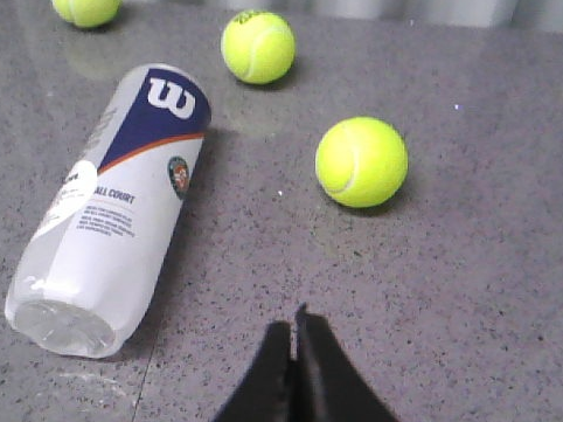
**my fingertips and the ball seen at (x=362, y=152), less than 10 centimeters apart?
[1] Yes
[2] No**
[2]

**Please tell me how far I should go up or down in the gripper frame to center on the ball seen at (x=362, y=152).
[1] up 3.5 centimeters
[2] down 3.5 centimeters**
[2]

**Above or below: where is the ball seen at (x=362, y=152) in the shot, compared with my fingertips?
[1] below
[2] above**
[2]

